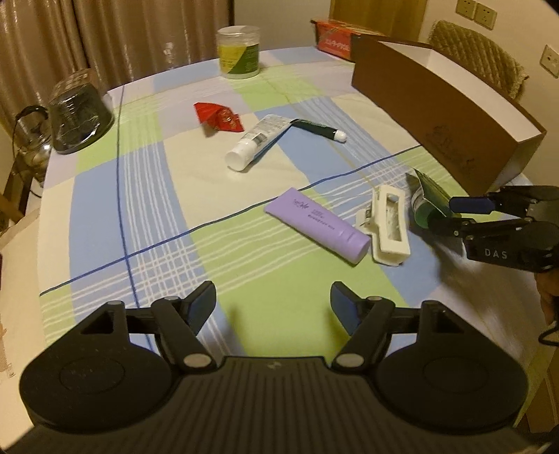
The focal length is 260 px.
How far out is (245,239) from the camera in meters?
0.249

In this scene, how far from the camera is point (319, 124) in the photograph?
1.143 ft

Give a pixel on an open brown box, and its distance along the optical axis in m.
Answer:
(437, 105), 0.295 m

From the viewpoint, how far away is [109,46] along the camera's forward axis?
89.8 cm

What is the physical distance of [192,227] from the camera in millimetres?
255

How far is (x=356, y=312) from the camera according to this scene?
0.337 feet

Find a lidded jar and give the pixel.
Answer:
(238, 52)

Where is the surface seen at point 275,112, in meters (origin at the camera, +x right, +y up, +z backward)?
(0.001, 0.172, -0.381)

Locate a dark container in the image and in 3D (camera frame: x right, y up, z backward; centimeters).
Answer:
(79, 119), at (-30.5, 16.3, -29.8)

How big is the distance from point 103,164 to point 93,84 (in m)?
0.159

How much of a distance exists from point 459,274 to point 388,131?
0.818 ft

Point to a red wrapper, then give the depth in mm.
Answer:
(218,117), 333 mm

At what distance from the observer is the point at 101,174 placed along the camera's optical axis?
0.295m

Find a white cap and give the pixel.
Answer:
(340, 137)

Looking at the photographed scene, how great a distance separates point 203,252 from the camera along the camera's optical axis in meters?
0.239

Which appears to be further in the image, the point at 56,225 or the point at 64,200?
the point at 64,200

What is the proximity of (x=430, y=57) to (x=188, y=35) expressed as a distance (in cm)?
120.1

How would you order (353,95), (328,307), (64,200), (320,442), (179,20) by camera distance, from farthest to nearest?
(179,20) > (353,95) > (64,200) > (328,307) > (320,442)

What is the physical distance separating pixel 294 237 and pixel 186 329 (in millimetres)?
183

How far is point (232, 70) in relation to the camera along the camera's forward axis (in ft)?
1.433

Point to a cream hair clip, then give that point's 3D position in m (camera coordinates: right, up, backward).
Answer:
(390,224), at (0.113, -0.001, -0.237)

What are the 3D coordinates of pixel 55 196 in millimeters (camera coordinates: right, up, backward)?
(-309, 37, -269)

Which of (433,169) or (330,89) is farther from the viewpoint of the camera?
(330,89)
